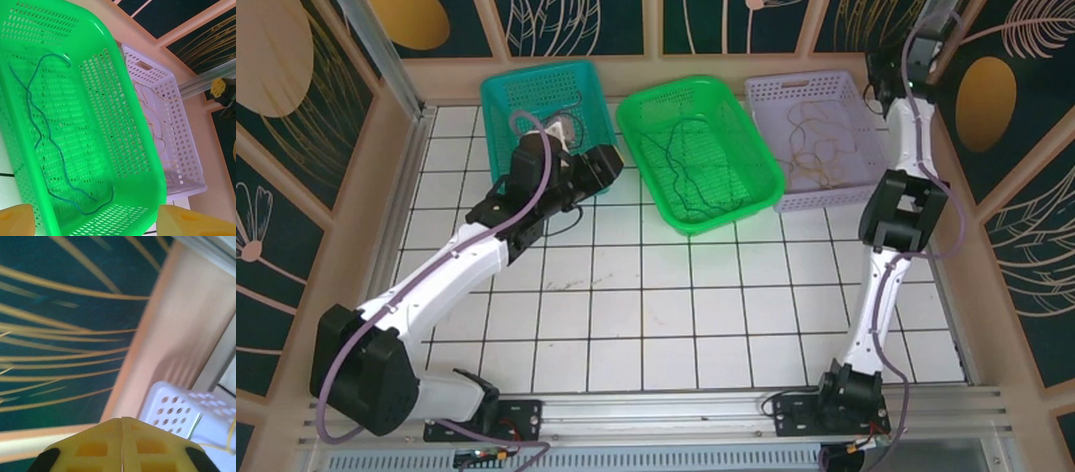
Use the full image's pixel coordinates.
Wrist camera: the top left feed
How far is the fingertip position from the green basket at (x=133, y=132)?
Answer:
Around 365 millimeters to the green basket at (x=133, y=132).
